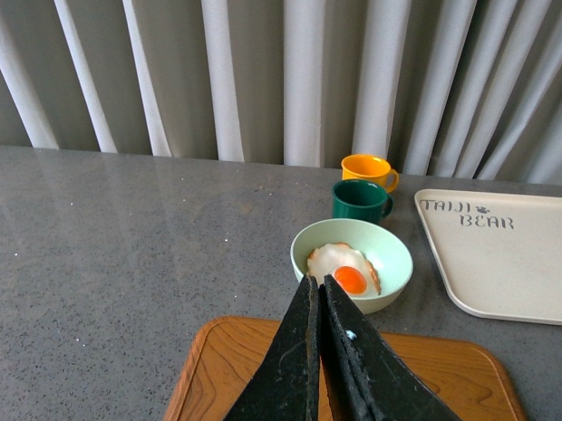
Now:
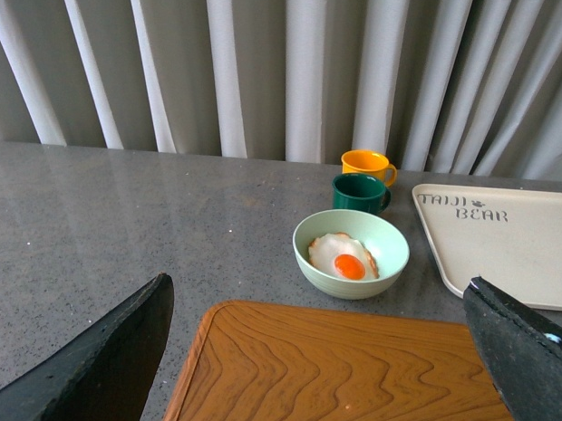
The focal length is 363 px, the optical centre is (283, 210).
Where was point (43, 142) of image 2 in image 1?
[34, 146]
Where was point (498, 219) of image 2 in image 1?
[503, 226]
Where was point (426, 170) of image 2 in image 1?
[428, 174]
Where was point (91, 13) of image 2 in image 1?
[81, 13]
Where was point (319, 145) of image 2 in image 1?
[318, 148]
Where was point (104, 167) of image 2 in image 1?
[97, 172]
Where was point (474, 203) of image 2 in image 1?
[479, 209]
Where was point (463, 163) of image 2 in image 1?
[467, 167]
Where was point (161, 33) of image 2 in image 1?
[154, 34]
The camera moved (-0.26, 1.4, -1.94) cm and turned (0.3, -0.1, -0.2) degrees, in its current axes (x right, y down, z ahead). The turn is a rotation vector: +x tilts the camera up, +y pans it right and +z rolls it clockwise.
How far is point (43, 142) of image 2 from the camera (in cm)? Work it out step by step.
Match in image 1: (34, 146)
Lens distortion: small
With the camera's turn undone = (34, 146) rotated by (-0.3, 0.1, 0.2) degrees = (35, 147)
Shift in x = 35 - 43 = -8 px, too small to triangulate
Depth ~ 77.1 cm
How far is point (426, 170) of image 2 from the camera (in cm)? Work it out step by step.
Match in image 1: (428, 174)
Lens distortion: small
With the camera's turn undone = (428, 174) rotated by (-0.3, 0.1, 0.2) degrees = (429, 176)
Shift in y = 176 - 170 = 6 px, too small to triangulate
Depth ~ 71.7 cm
